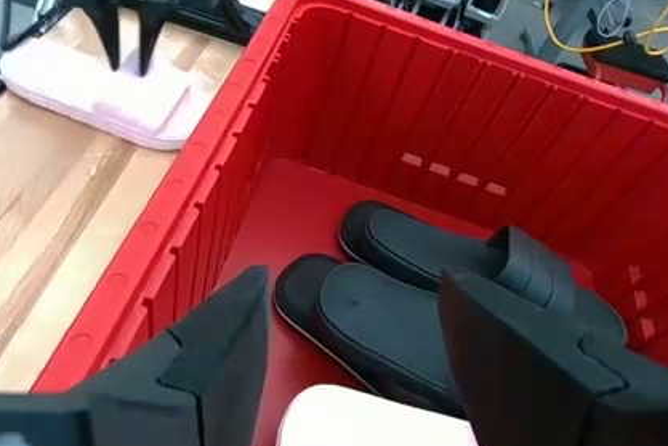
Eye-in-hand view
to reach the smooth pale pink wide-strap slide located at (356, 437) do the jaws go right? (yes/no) yes
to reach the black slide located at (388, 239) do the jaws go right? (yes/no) yes
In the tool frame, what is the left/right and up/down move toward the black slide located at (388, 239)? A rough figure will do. 7 cm right, then 15 cm down
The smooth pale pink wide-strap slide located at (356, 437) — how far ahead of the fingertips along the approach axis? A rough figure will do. approximately 18 cm
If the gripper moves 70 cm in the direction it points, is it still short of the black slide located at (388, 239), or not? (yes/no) no
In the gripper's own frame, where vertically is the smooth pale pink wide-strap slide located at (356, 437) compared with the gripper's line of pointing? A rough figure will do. 22 cm down
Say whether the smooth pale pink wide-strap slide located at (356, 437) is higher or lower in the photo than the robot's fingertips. lower
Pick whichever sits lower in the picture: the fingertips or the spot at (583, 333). the spot at (583, 333)
